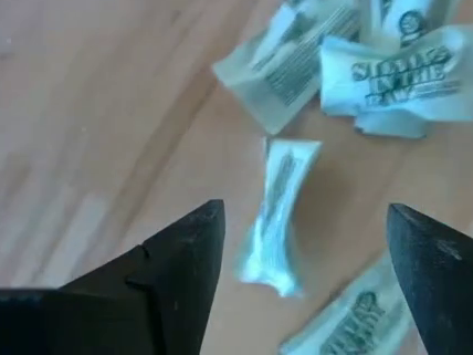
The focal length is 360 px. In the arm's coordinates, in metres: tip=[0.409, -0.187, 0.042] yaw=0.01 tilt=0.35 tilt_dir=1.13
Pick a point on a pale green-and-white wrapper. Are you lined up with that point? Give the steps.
Pale green-and-white wrapper: at (265, 262)
Going straight down, the gripper lands at: (295, 207)
Gap right in the image ~ -0.011 m
Gap up in the image ~ -0.019 m
Image right, in the arm's axes = (cos(yaw), sin(yaw)) = (cos(0.01), sin(0.01)) = (1.000, 0.010)
Image up, in the arm's axes = (-sin(yaw), cos(yaw)) = (-0.010, 1.000)
Move = gap right * image right + gap up * image up = -0.011 * (1.000, 0.010) + (-0.019) * (-0.010, 1.000) = (-0.011, -0.019) m
New position = tip + move = (0.409, -0.187) + (-0.011, -0.019) = (0.398, -0.206) m
Length of the move = sqrt((-0.011)**2 + (-0.019)**2) = 0.022 m
Lined up (within 0.02 m)? 0.022 >= 0.02, so no
